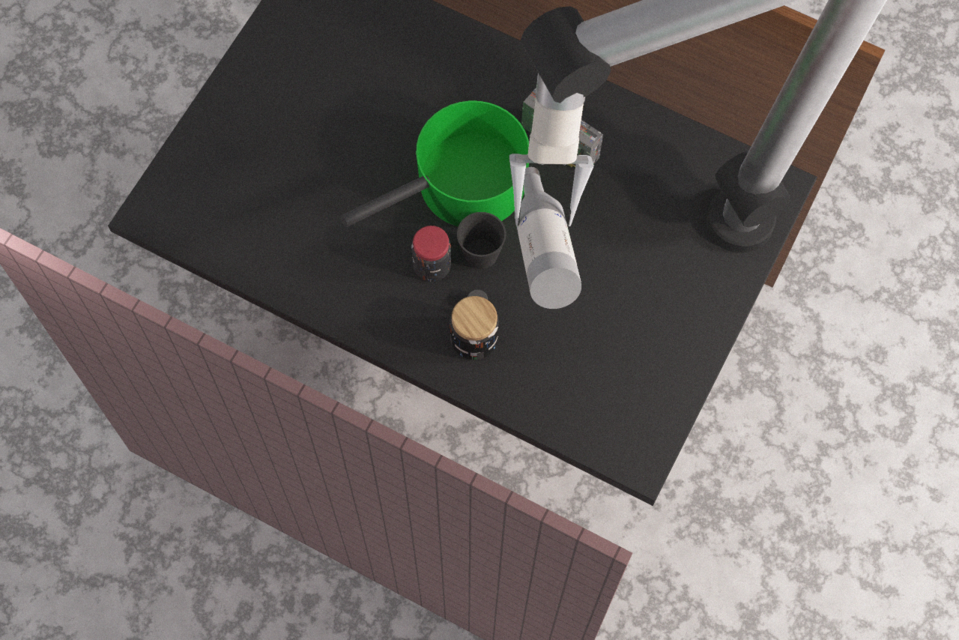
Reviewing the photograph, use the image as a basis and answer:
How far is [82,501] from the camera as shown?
344.1 centimetres

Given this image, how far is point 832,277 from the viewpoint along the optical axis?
3.654 metres

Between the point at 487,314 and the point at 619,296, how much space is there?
268 mm

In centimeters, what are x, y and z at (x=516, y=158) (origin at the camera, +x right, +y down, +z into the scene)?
(5.5, -23.9, 230.9)

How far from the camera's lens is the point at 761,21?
9.080 feet

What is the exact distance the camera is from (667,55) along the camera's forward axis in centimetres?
301.2

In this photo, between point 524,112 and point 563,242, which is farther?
point 524,112

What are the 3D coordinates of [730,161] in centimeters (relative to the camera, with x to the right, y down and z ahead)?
(42.8, -27.1, 266.1)

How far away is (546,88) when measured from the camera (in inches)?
87.21

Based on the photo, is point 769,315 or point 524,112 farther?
point 769,315

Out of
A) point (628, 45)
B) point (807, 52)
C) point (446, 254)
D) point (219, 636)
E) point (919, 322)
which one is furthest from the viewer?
point (919, 322)

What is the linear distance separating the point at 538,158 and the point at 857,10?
1.628 ft

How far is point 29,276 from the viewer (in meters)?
2.487

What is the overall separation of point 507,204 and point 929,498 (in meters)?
1.324

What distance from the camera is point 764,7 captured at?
2112mm

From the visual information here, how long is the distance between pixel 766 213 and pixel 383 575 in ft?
3.818

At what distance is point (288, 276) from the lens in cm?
276.9
